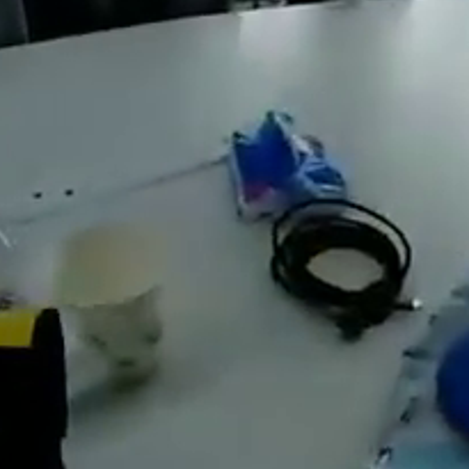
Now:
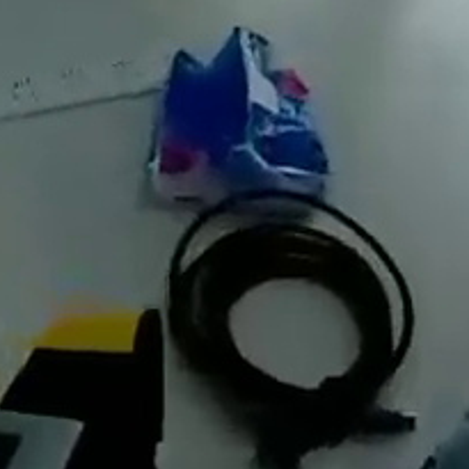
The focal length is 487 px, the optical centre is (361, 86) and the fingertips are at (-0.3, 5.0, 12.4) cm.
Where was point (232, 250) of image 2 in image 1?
[303, 232]
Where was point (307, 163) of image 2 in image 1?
[334, 182]
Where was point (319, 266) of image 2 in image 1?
[353, 236]
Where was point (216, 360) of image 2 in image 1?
[304, 287]
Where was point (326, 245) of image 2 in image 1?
[354, 226]
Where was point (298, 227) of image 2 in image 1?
[337, 218]
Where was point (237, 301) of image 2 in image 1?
[311, 259]
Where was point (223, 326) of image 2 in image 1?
[305, 271]
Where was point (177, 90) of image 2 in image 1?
[241, 155]
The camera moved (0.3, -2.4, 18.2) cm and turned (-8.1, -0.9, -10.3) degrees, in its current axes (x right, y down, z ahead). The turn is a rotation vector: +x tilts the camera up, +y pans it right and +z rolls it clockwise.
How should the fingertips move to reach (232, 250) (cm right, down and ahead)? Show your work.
In image 1: (303, 232)
Lens distortion: large, but it mostly cancels out here
Corrected for the turn = (303, 232) rotated by (8.1, 0.9, 10.3) degrees = (294, 148)
Disparity in y = 148 − 250 = -102 px
Pixels from centre = 148 − 86 = 62 px
Depth = (focal length × move down − pixels from centre × move ahead) ÷ disparity = (487 × (-2.4) − 62 × 18.2) ÷ (-102) = (-1168.8 − 1128.4) ÷ (-102) = -2297.2 ÷ (-102) = 22.5 cm
Right of the camera ≈ -6.4 cm
Down from the camera ≈ 8.1 cm
From the fingertips = (right, down, depth) − fingertips = (-6.4, 8.1, 22.5) − (-0.3, 5.0, 12.4) = (-6.1, 3.1, 10.1) cm
Between the fingers? no
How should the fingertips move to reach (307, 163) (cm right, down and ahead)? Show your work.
In image 1: (334, 182)
Lens distortion: small
Corrected for the turn = (334, 182) rotated by (8.1, 0.9, 10.3) degrees = (332, 107)
Disparity in y = 107 − 163 = -56 px
Pixels from centre = 107 − 86 = 21 px
Depth = (focal length × move down − pixels from centre × move ahead) ÷ disparity = (487 × (-2.4) − 21 × 18.2) ÷ (-56) = (-1168.8 − 382.2) ÷ (-56) = -1551 ÷ (-56) = 27.7 cm
Right of the camera = (x − centre x) × depth ÷ focal length = (307 − 361) × 27.7 ÷ 487 = -3.1 cm
Down from the camera = (y − centre y) × depth ÷ focal length = (163 − 86) × 27.7 ÷ 487 = 4.4 cm
From the fingertips = (right, down, depth) − fingertips = (-3.1, 4.4, 27.7) − (-0.3, 5.0, 12.4) = (-2.8, -0.6, 15.3) cm
Between the fingers? no
